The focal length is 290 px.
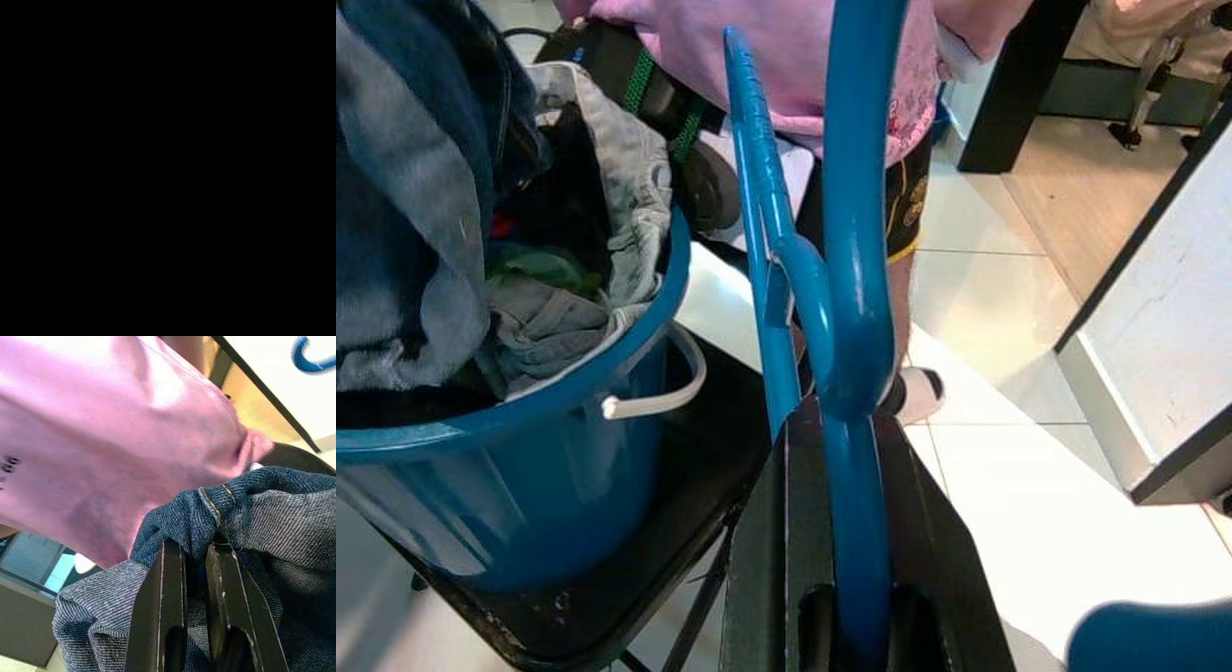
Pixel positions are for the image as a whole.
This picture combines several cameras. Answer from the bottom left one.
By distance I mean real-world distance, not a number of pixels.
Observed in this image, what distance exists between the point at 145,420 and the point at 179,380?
5.5 cm

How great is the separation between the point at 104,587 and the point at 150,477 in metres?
0.219

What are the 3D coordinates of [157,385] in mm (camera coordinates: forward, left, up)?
(282, 11, 118)

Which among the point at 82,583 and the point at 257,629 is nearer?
the point at 257,629

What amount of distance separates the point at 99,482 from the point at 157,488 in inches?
2.56

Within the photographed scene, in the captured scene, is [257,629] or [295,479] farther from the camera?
[295,479]

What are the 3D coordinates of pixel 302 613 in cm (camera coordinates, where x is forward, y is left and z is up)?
(11.2, -5.4, -4.4)

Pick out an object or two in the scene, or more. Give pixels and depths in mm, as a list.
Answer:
- pink shirt (88, 441): 281 mm

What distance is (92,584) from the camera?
108 millimetres

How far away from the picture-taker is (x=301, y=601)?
0.109m

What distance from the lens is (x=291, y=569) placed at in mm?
104

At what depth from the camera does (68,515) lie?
338 mm

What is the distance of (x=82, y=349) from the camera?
0.838ft

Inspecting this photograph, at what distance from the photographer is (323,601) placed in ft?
0.352

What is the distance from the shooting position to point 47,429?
0.881 ft

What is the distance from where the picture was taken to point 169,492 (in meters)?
0.332

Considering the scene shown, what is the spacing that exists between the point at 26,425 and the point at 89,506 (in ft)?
0.370

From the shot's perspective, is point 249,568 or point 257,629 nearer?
point 257,629
